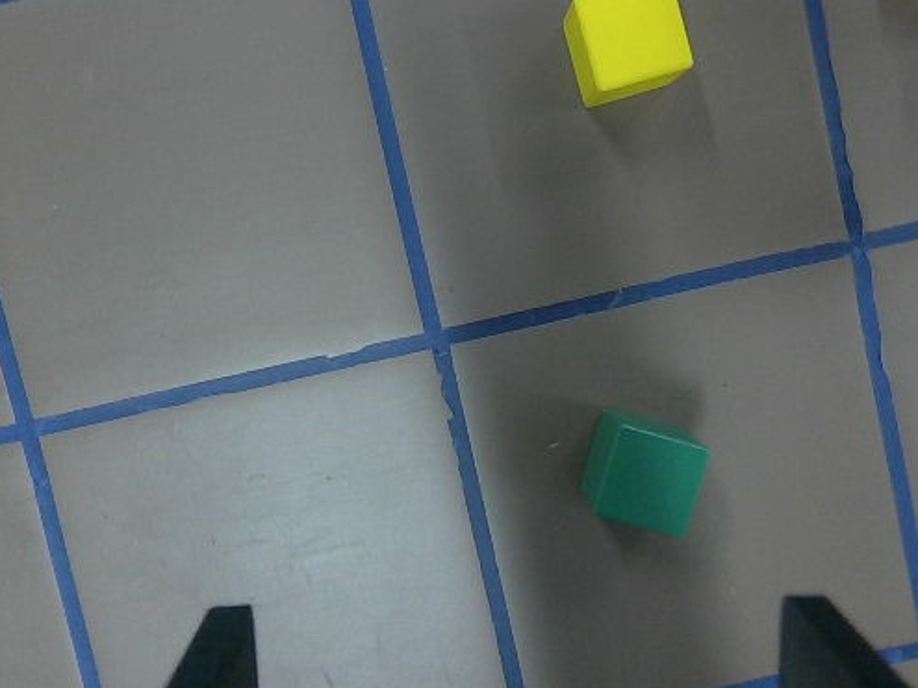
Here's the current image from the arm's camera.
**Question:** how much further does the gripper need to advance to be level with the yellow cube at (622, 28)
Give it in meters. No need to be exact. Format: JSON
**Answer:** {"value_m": 0.29}

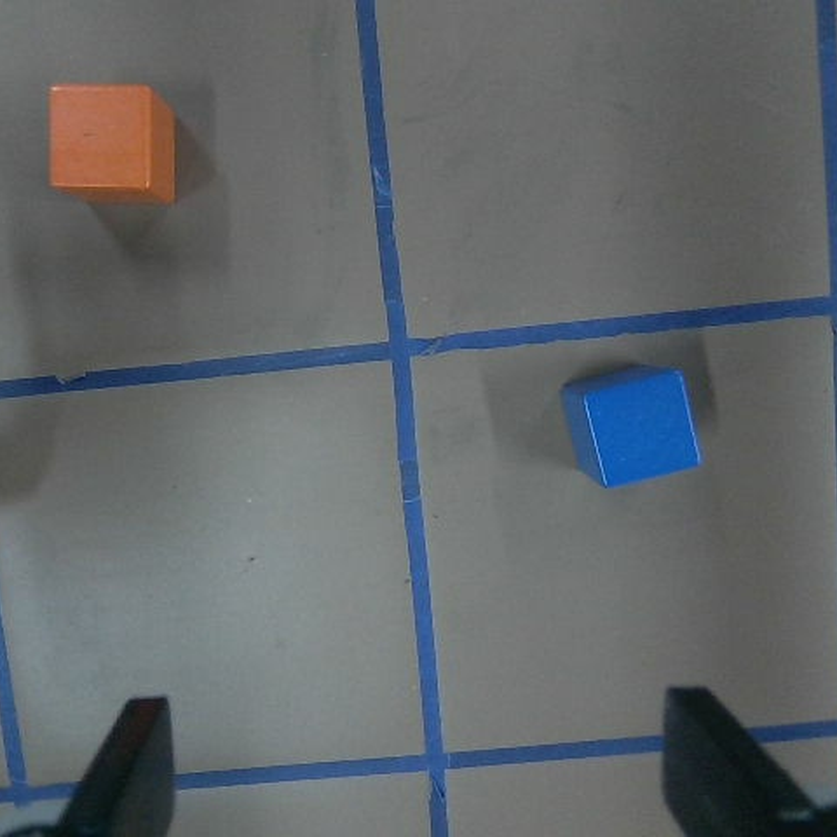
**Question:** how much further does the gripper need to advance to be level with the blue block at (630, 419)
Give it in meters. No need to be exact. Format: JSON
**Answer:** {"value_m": 0.24}

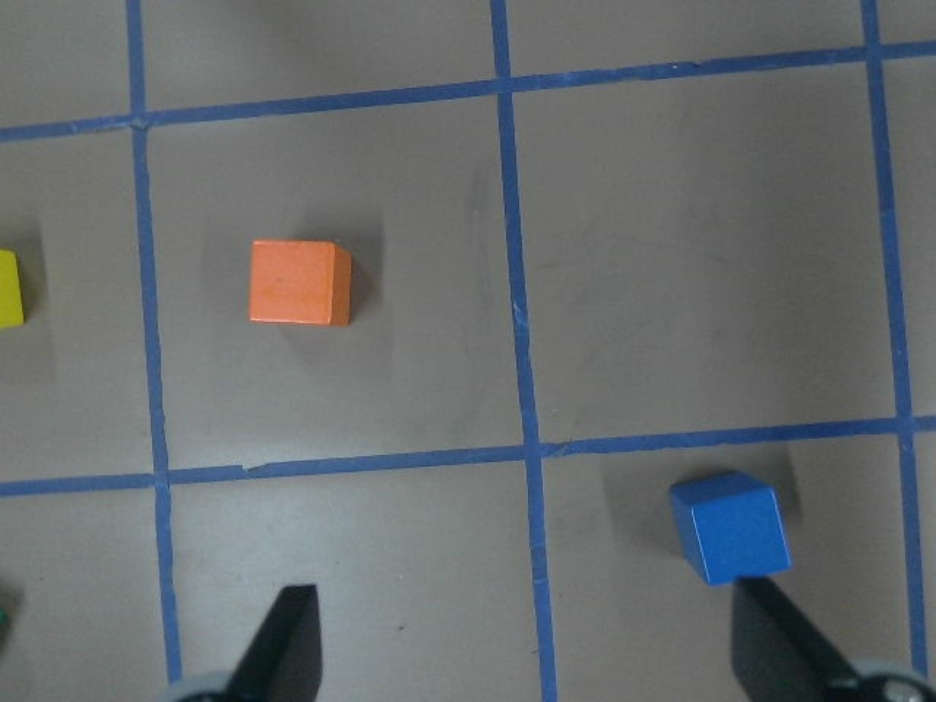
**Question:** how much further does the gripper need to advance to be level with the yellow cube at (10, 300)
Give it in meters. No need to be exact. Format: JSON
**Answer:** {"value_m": 0.29}

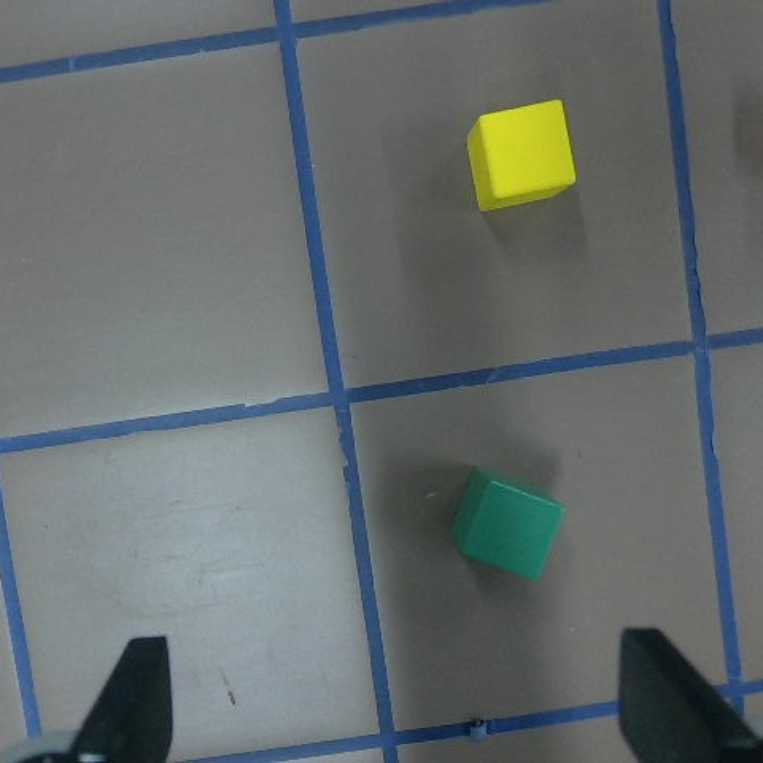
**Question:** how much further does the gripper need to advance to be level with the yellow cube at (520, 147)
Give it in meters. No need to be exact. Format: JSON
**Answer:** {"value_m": 0.29}

